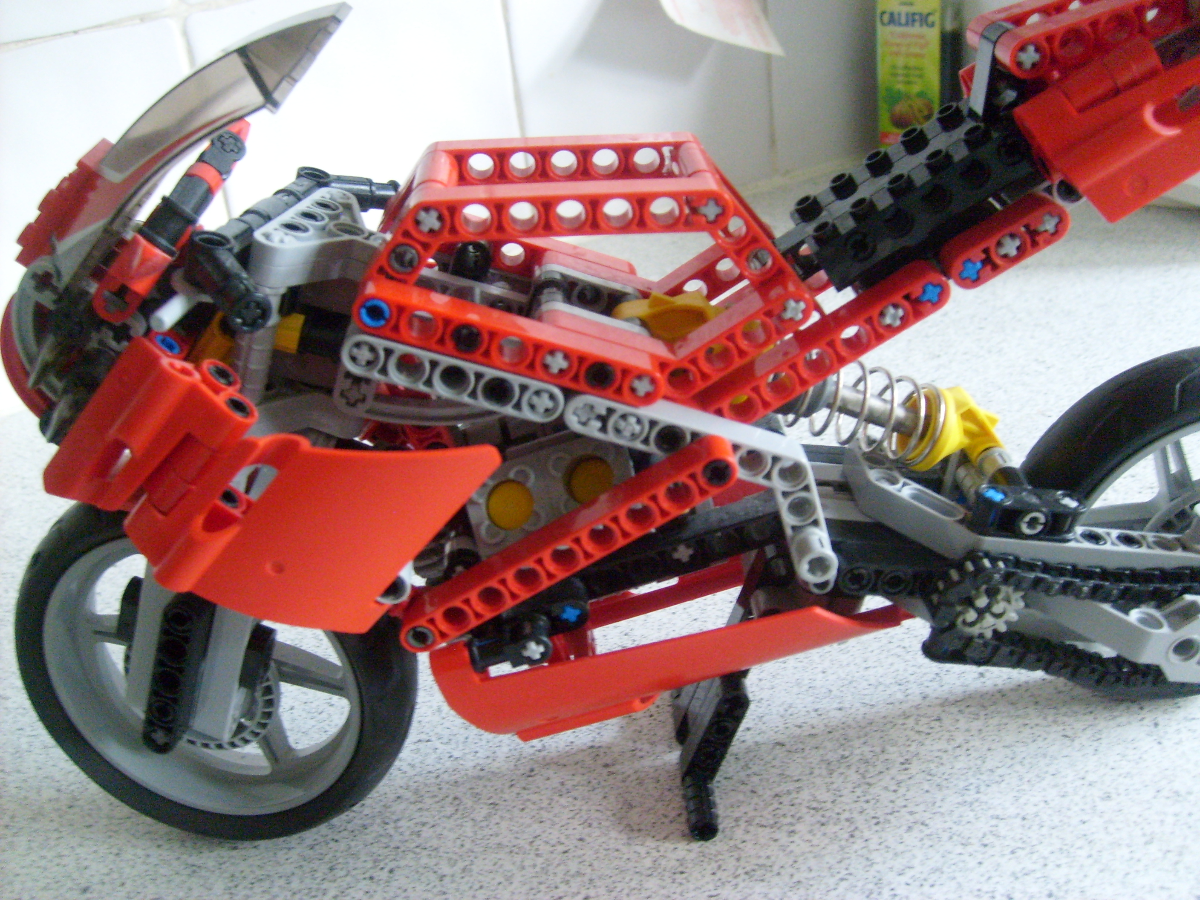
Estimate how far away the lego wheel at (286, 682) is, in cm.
28.0
